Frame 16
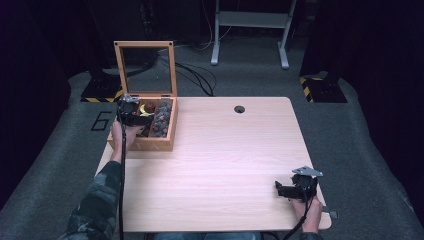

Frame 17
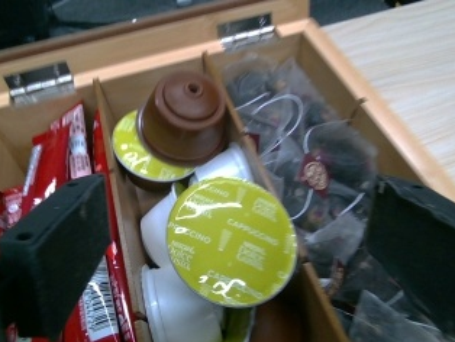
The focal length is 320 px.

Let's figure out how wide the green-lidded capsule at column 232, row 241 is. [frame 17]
~5.3 centimetres
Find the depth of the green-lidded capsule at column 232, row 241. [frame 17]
~12.3 centimetres
